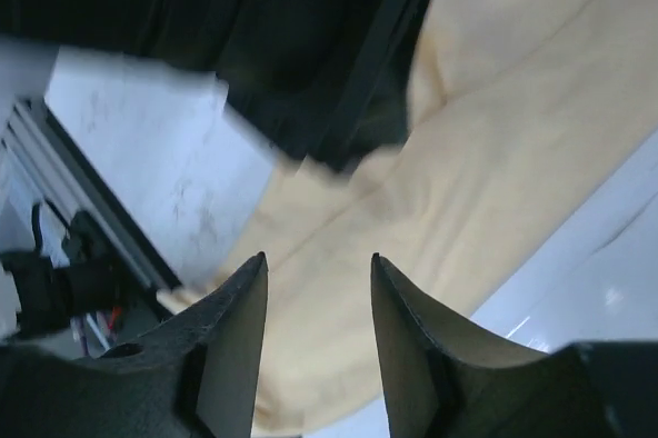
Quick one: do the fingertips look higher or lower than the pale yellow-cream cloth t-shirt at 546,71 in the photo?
Lower.
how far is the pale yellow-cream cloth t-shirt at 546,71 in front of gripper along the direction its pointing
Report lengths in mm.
162 millimetres.
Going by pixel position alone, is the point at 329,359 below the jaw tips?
Yes.
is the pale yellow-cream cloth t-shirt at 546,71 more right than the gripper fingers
Yes.
